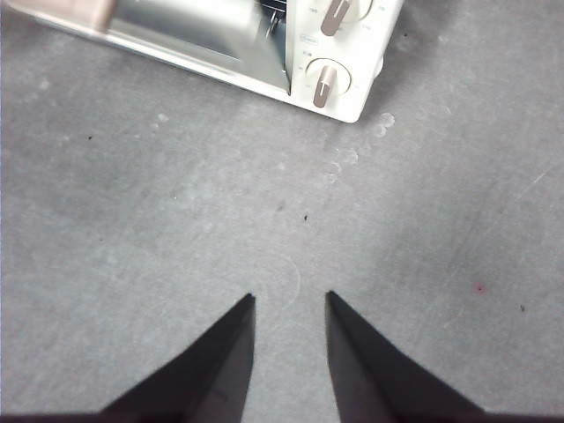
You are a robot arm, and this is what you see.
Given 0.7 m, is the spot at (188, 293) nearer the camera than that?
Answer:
Yes
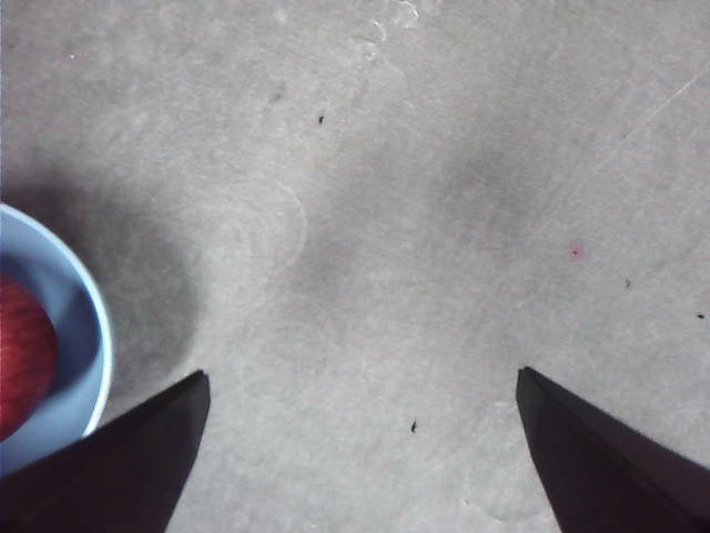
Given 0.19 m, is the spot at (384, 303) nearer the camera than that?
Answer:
No
